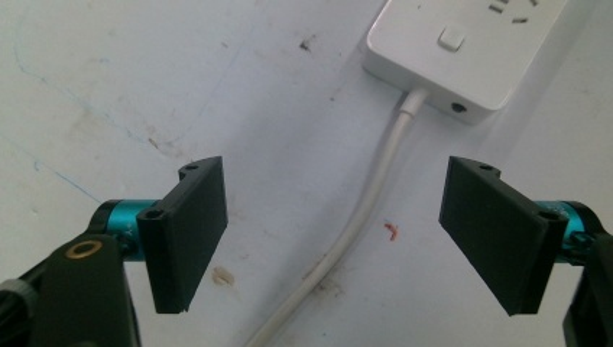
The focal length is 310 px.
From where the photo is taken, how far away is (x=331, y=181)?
20.0 cm

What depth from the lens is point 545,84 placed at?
19.1cm

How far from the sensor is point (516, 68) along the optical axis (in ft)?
0.55

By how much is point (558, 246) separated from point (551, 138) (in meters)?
0.15

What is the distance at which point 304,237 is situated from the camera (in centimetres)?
19.7

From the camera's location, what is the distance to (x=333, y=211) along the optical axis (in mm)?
197

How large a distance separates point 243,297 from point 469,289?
0.14m

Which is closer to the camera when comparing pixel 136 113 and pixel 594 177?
pixel 594 177

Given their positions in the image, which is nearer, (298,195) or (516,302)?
(516,302)

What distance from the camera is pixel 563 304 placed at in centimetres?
17.4

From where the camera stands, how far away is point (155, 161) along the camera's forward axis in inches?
8.57

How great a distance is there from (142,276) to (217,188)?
143 millimetres

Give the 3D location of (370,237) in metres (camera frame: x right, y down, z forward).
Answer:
(0.040, 0.040, 0.192)

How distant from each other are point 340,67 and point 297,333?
172 mm

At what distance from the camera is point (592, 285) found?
65 millimetres

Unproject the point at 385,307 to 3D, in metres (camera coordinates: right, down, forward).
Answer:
(0.048, 0.080, 0.185)

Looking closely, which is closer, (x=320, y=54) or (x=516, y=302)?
(x=516, y=302)

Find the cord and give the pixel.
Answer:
(362, 210)
